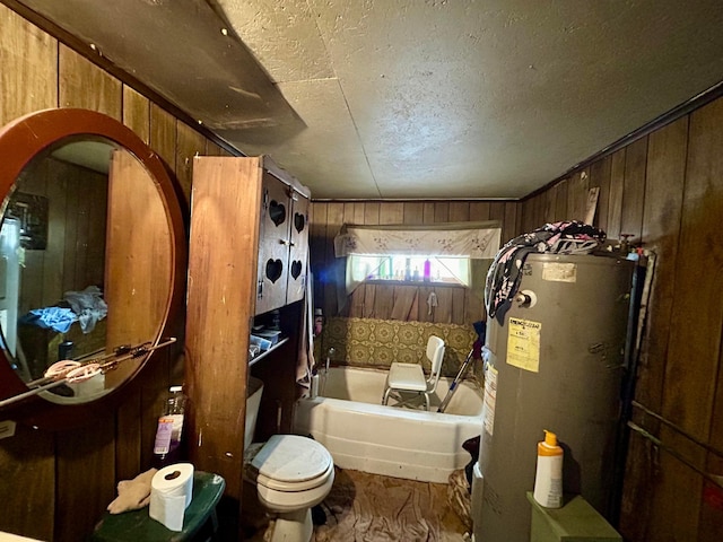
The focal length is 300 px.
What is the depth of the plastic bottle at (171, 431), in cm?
115.5
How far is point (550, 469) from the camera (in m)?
1.05
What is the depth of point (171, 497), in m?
0.91
